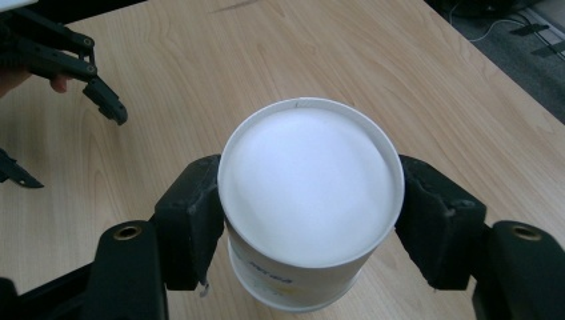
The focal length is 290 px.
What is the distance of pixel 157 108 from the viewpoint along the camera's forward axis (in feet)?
1.09

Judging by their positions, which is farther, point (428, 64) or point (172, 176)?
point (428, 64)

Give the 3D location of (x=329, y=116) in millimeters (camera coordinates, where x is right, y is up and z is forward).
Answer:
(16, 15, 98)

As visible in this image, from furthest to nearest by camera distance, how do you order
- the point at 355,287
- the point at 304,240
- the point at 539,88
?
the point at 539,88, the point at 355,287, the point at 304,240

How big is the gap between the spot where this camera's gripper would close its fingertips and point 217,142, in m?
0.21

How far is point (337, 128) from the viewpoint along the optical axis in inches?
3.78

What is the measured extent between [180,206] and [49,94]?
0.39 metres

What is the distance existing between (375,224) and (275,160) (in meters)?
0.04

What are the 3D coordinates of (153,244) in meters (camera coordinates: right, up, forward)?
(-0.028, -0.018, 0.063)

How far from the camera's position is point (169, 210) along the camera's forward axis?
0.07 m

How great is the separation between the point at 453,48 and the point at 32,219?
50.8 cm

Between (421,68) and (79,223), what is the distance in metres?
0.41

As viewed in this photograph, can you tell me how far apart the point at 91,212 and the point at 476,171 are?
380 millimetres

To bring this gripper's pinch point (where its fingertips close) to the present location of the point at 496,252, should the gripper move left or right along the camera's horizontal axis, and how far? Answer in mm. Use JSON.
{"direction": "right", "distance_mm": 37}

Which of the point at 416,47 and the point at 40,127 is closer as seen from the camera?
the point at 40,127

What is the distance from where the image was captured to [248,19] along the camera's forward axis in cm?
40.1

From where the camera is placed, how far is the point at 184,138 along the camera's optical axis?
31.3cm

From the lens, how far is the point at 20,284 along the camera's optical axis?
248 millimetres

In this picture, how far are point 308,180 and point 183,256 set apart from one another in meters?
0.04

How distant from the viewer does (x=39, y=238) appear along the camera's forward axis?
0.27 metres

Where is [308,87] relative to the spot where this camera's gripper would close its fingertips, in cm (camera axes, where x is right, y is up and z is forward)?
(2.3, 9.5, 23.0)

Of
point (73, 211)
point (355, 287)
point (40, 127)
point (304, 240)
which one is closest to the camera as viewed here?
point (304, 240)

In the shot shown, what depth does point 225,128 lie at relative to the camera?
0.32 metres

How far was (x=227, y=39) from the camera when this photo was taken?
15.09 inches

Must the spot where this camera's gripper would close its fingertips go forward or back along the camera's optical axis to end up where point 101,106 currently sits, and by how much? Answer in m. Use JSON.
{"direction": "forward", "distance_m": 0.130}

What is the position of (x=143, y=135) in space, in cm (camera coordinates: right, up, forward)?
(-15.1, 2.8, 31.6)
